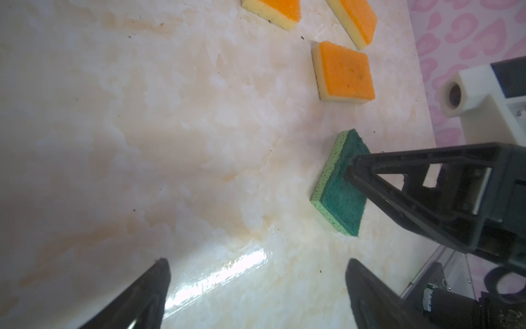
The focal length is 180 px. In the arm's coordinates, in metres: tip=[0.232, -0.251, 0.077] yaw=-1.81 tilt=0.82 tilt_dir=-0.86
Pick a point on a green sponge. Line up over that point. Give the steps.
Green sponge: at (337, 198)
Spot straight below the gripper: (208, 243)
Offset right in the image: about 0.147 m
Offset up in the image: about 0.034 m
Image right, in the arm's axes = (cos(yaw), sin(yaw)) = (cos(-1.81), sin(-1.81)) = (-0.237, -0.972)
Image up, in the arm's axes = (-sin(yaw), cos(yaw)) = (0.972, -0.237)
Move = offset right * image right + offset up * image up = 0.147 * (-0.237, -0.972) + 0.034 * (0.972, -0.237) = (-0.002, -0.151) m
Goal = tip + move = (0.232, -0.251) + (-0.002, -0.151) = (0.230, -0.402) m
Distance to move = sqrt((-0.002)^2 + (-0.151)^2) = 0.151 m
Already lined up (within 0.02 m)? 0.151 >= 0.02, so no
